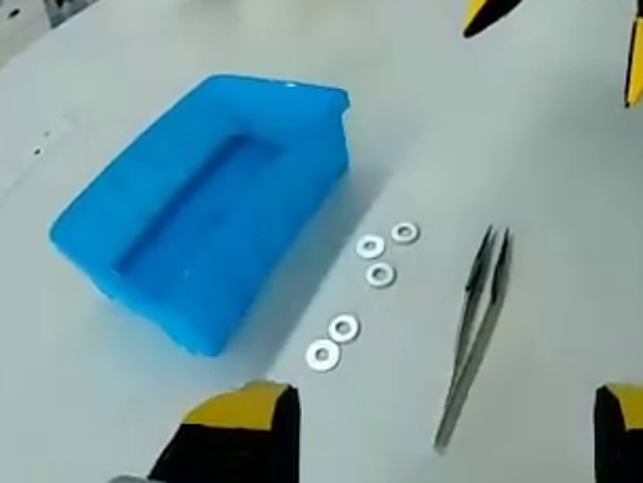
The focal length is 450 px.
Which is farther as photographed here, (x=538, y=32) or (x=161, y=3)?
(x=161, y=3)

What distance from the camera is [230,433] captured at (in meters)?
0.093

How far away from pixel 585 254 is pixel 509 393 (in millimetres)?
89

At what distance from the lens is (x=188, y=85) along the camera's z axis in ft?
1.376

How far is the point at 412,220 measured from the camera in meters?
0.246

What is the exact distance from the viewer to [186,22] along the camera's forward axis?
568 mm

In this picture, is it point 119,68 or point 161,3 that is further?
point 161,3

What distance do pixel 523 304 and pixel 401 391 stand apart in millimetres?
72

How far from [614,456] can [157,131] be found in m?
0.290

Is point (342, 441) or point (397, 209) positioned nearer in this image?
point (342, 441)

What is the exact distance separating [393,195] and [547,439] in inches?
6.40

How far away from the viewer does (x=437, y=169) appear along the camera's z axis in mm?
268

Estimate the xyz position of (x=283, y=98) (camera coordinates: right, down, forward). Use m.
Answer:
(-0.027, -0.090, 0.277)

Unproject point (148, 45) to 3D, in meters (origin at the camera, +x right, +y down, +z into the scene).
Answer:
(-0.253, -0.252, 0.540)

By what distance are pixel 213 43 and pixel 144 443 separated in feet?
1.445

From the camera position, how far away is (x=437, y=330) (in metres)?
0.199

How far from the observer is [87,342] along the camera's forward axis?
238 millimetres

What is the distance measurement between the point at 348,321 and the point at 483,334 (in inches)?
2.51

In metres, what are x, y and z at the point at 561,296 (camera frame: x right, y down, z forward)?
(0.114, 0.029, 0.192)

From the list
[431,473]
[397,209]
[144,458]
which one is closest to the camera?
[431,473]

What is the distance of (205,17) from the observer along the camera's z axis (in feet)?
1.845

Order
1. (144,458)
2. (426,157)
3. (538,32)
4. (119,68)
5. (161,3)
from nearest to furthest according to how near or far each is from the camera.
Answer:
(144,458) → (426,157) → (538,32) → (119,68) → (161,3)

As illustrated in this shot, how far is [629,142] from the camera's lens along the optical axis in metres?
0.246
